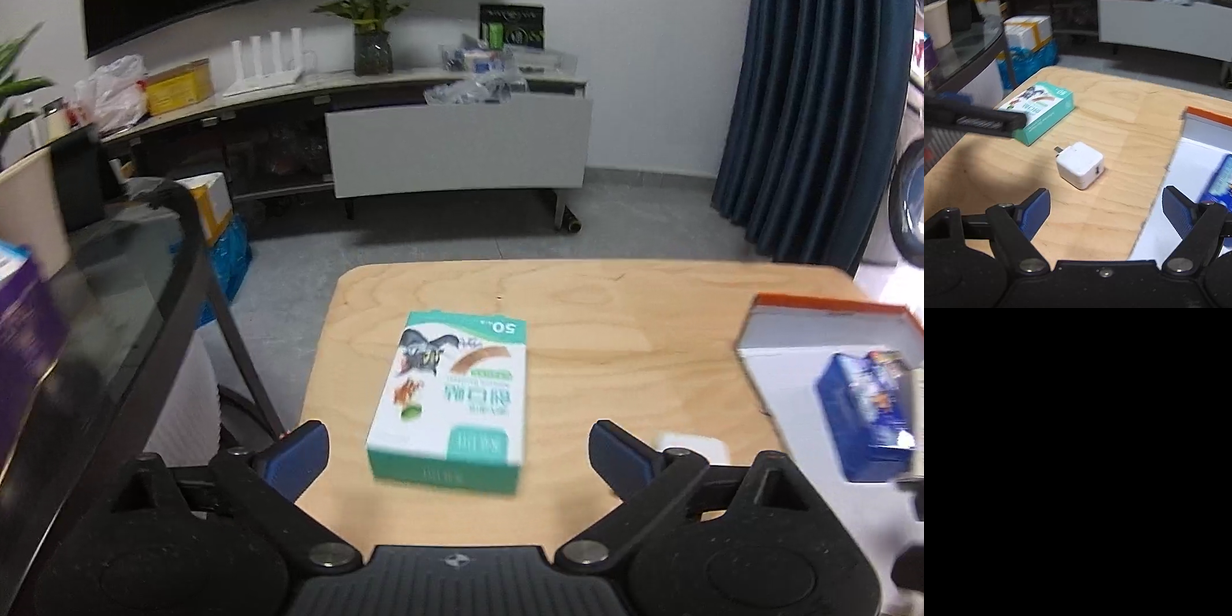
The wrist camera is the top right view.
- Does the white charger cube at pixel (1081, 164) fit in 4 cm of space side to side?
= no
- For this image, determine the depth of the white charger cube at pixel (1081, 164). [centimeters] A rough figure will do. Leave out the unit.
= 26
